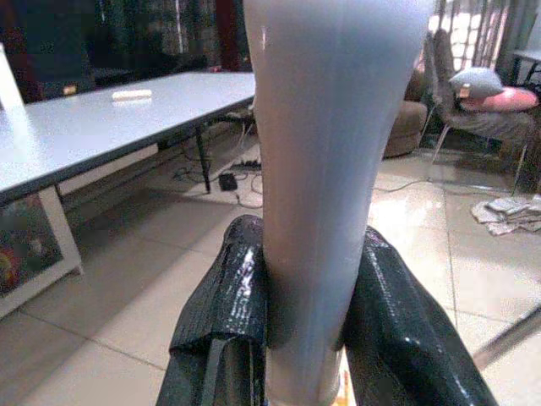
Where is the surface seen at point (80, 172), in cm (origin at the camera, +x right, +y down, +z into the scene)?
(-32.5, -5.4, 58.2)

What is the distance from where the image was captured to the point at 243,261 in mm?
71

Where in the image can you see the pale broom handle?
(325, 169)

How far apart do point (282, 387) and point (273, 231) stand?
0.048 metres

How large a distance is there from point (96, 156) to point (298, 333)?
0.615m

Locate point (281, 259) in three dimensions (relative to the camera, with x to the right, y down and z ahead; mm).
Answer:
(1, 10, 65)

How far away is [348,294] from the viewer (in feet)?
0.232

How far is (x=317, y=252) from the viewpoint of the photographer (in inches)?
2.41

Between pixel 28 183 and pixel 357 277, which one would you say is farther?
pixel 28 183

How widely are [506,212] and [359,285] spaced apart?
1688 mm

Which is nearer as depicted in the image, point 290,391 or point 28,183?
point 290,391

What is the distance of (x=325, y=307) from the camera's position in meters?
0.069

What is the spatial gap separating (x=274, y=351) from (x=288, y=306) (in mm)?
17

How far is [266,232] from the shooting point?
0.216ft

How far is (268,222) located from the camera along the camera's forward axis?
2.52 inches

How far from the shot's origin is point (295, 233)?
6.0cm

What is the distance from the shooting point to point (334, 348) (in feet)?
0.260

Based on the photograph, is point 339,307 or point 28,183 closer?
point 339,307
